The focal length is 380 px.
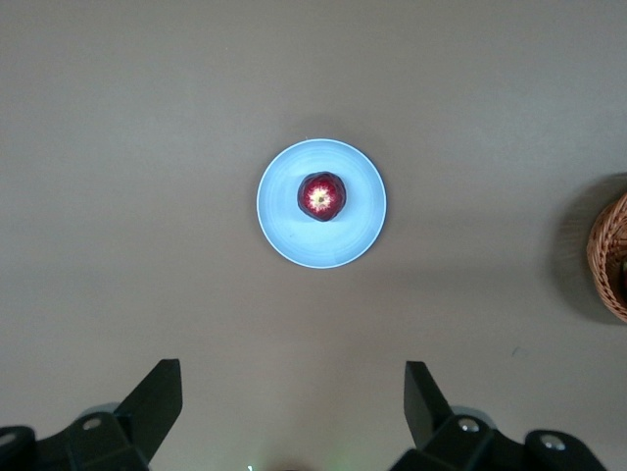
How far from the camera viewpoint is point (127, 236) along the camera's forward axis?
24.64 inches

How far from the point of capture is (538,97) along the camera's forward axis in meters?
0.57

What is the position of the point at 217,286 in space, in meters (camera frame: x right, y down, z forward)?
(-0.167, 0.077, 0.635)

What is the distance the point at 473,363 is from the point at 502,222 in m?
0.24

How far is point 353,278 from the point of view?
0.62 m

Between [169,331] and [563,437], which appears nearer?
[563,437]

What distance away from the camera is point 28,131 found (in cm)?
60.2

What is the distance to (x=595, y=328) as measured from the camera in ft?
2.05

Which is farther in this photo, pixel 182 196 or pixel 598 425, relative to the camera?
pixel 598 425

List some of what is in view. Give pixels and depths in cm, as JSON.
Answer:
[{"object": "apple", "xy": [321, 196], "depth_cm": 51.9}, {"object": "blue plate", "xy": [284, 210], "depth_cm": 60.5}]

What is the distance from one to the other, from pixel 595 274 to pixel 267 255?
19.60 inches

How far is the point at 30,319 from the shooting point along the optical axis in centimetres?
65.5

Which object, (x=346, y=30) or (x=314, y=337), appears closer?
(x=346, y=30)

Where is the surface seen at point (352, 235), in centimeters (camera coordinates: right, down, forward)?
(5.6, -0.7, 60.1)

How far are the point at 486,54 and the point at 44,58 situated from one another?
2.213 ft

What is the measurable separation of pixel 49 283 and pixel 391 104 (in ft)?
2.10

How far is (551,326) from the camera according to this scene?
0.63m

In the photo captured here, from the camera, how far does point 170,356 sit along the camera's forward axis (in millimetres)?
659
